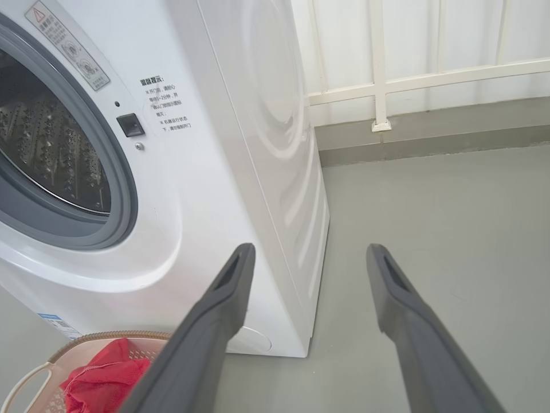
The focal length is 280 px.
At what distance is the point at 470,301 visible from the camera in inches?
18.69

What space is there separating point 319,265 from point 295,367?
0.197 metres

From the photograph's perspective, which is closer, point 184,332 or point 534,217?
point 184,332

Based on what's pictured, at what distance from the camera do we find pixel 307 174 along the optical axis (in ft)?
1.788

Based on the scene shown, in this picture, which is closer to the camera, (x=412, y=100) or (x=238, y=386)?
(x=238, y=386)

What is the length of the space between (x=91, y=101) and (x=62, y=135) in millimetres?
375

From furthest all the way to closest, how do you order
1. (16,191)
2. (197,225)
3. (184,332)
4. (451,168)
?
(451,168)
(16,191)
(197,225)
(184,332)

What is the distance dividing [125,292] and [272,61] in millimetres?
409

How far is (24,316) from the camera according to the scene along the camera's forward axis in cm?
81.4

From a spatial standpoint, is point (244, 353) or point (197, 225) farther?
point (244, 353)

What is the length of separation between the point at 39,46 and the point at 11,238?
35.1cm

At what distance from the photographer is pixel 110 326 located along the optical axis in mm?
554

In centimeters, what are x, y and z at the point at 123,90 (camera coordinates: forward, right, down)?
(26.3, -13.7, -10.5)

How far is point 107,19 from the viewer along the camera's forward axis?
0.213 m

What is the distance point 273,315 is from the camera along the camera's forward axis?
0.402 m

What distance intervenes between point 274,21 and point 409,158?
71.3 centimetres

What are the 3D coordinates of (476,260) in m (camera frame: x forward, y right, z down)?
(0.539, 0.416, 0.112)

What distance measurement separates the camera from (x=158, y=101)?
0.243m

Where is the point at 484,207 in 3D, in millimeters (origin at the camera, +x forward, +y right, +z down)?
(651, 525, 4)

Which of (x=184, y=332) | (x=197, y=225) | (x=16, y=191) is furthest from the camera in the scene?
(x=16, y=191)

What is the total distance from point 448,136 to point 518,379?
0.694 m

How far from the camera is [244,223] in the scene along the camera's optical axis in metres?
0.304

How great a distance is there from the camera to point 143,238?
0.393 meters
